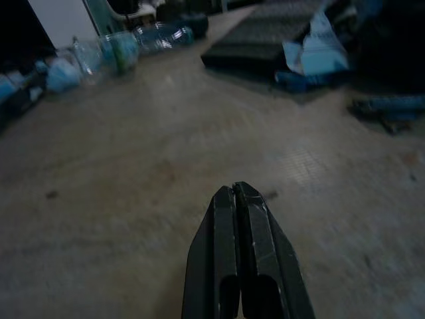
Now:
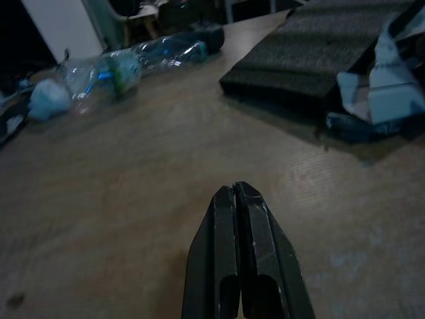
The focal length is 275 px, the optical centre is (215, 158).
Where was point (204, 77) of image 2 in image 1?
[190, 56]
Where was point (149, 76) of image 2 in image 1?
[145, 56]
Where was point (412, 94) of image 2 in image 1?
[336, 55]
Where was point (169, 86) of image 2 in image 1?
[162, 63]
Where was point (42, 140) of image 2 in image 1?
[60, 105]
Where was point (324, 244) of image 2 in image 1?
[259, 147]
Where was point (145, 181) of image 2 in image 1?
[142, 124]
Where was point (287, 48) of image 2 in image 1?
[254, 29]
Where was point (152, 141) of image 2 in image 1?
[147, 100]
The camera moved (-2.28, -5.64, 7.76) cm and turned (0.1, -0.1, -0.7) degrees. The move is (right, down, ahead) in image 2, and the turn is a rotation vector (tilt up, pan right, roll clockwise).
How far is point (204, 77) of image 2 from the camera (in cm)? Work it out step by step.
In image 1: (190, 56)
Lens distortion: small
With the camera's turn undone = (190, 56) rotated by (-0.1, 0.1, 0.7) degrees = (192, 56)
Parallax in y = 56 - 77 = -21 px
Pixels from centre = 56 - 158 = -102 px
Depth = (focal length · move down - pixels from centre · move ahead) / parallax = (275 · (-5.64) - (-102) · 7.76) / (-21) = (-1551 - (-791.52)) / (-21) = -759.48 / (-21) = 36.2 cm
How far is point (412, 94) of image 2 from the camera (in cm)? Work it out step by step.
In image 1: (336, 55)
Lens distortion: small
With the camera's turn undone = (336, 55) rotated by (-0.1, 0.1, 0.7) degrees = (338, 57)
Parallax in x = 338 - 412 = -74 px
Pixels from centre = 338 - 215 = 123 px
Depth = (focal length · move right - pixels from centre · move ahead) / parallax = (275 · (-2.28) - 123 · 7.76) / (-74) = (-627 - 954.48) / (-74) = -1581.48 / (-74) = 21.4 cm
